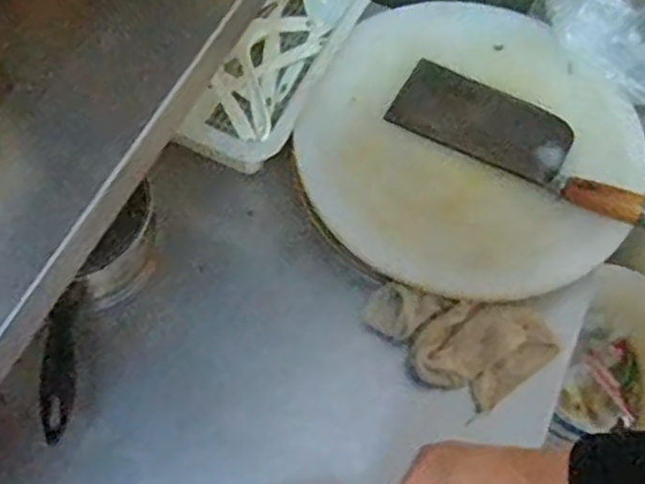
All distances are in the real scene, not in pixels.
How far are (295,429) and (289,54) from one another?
0.444m

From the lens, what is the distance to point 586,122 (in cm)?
80.9

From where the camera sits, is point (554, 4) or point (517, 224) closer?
point (517, 224)

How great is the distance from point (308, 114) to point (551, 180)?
26.2 centimetres

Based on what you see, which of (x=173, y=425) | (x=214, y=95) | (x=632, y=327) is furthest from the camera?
(x=632, y=327)

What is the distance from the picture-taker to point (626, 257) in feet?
4.148

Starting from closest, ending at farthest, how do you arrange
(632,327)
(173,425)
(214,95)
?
(173,425), (214,95), (632,327)

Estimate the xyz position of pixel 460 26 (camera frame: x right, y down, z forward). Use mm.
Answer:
(161, -250, 860)

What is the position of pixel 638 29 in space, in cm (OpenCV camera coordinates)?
(36.0, -24.1, 84.5)

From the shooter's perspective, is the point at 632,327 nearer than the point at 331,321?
No

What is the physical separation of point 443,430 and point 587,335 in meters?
0.754

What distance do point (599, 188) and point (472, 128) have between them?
0.147 meters

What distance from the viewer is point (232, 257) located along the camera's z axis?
0.816m

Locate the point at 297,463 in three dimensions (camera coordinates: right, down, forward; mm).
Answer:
(-24, 214, 719)

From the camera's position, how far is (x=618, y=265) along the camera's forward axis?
1.279 m

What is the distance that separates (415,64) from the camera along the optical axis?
83.7 cm

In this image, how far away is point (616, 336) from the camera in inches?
54.24

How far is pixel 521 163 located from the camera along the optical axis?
2.579 feet

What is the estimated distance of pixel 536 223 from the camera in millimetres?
749

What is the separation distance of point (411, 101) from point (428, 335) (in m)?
0.263

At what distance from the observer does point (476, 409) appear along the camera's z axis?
2.405ft

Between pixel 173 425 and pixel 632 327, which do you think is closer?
pixel 173 425

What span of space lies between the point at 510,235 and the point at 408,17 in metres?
0.288
